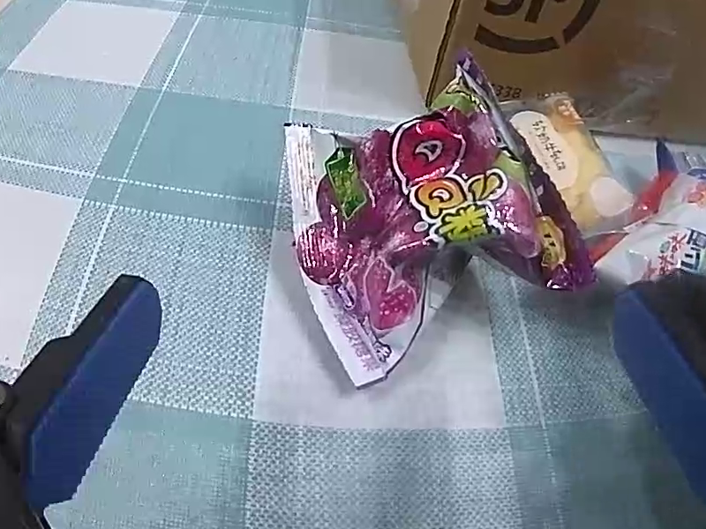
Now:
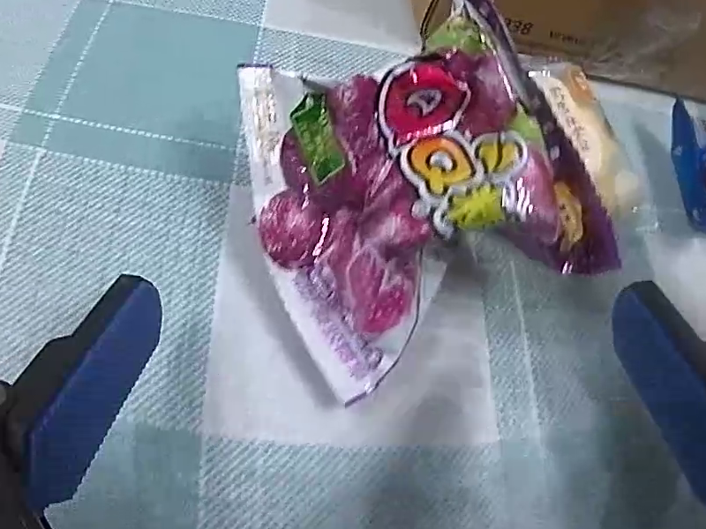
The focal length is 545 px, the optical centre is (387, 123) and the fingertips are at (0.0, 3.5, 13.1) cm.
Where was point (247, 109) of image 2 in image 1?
[291, 158]
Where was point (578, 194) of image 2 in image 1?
[560, 224]
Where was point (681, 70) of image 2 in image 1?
[663, 116]
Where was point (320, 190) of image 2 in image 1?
[348, 224]
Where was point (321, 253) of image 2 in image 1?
[346, 271]
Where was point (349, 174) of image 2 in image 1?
[370, 208]
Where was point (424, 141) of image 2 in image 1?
[430, 182]
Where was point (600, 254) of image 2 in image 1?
[578, 269]
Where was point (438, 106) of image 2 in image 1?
[440, 154]
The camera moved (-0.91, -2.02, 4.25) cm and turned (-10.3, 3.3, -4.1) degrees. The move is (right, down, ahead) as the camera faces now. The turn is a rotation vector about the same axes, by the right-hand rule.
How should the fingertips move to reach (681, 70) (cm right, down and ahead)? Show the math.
Same point in image 1: (663, 116)
Lens distortion: too large to triangulate
Estimated depth ≈ 29.1 cm
Right of the camera ≈ 17.6 cm
Down from the camera ≈ -3.2 cm
Offset = (right, down, depth) - fingertips = (17.6, -3.2, 29.1) - (0.0, 3.5, 13.1) = (17.6, -6.7, 16.0) cm
If I closed now, would that point be between the fingertips? no
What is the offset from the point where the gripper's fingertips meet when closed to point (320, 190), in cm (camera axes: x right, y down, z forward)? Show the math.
Same point in image 1: (348, 224)
Lens distortion: small
Corrected for the turn = (348, 224) rotated by (10.3, -3.3, 4.1) degrees = (314, 121)
Shift in y = 121 - 190 = -69 px
Pixels from centre = 121 - 123 = -2 px
Depth = (focal length * move down - pixels from centre * move ahead) / shift = (545 * (-2.02) - (-2) * 4.25) / (-69) = (-1100.9 - (-8.5)) / (-69) = -1092.4 / (-69) = 15.8 cm
Right of the camera = (x - centre x) * depth / focal length = (320 - 387) * 15.8 / 545 = -1.9 cm
Down from the camera = (y - centre y) * depth / focal length = (190 - 123) * 15.8 / 545 = 1.9 cm
Offset = (right, down, depth) - fingertips = (-1.9, 1.9, 15.8) - (0.0, 3.5, 13.1) = (-1.9, -1.6, 2.7) cm
If I closed now, would that point be between the fingertips? no
